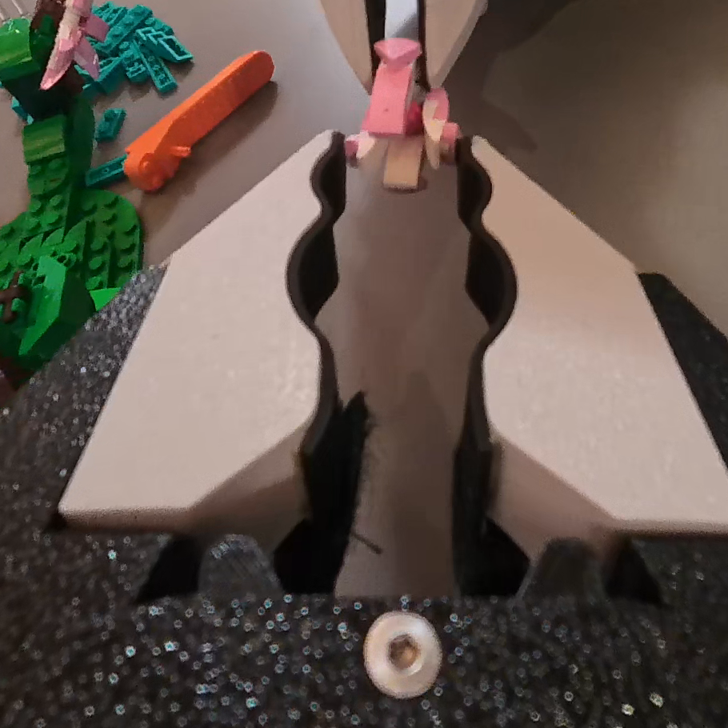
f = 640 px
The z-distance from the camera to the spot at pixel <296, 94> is 24.1 cm.
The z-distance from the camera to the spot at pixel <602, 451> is 7.2 cm.
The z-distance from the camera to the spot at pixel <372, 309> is 19.5 cm.
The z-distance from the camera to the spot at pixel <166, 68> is 26.7 cm.
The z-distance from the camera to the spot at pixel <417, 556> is 16.6 cm.
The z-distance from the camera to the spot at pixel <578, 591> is 6.3 cm.
